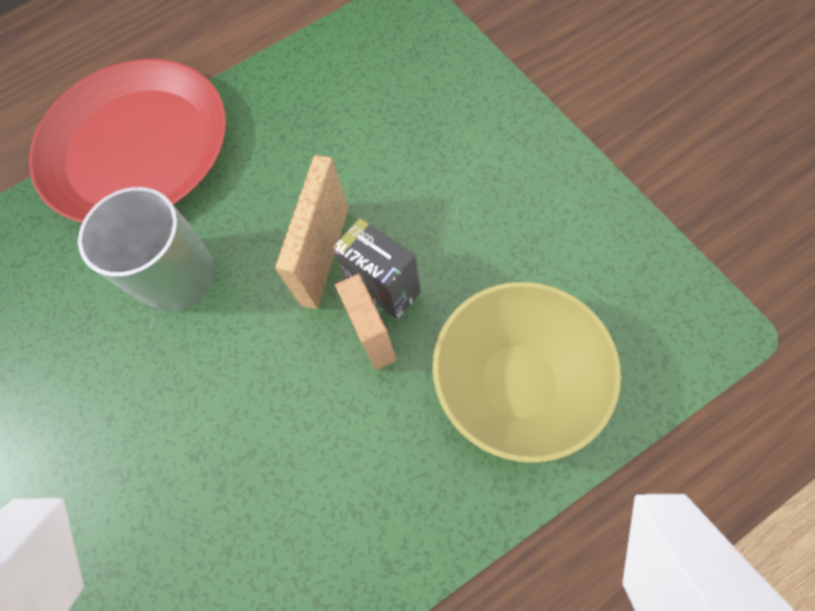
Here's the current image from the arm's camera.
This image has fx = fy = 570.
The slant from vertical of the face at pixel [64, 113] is 55 degrees.
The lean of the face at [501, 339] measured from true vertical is 47 degrees.
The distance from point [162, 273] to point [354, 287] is 11.6 cm.
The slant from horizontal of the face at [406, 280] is 90 degrees.
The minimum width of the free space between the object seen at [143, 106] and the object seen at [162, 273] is 1.6 cm.
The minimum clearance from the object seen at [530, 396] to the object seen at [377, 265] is 3.3 cm.
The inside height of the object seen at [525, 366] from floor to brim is 3.3 cm.
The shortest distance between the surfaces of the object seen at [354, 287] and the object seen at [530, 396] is 2.5 cm.
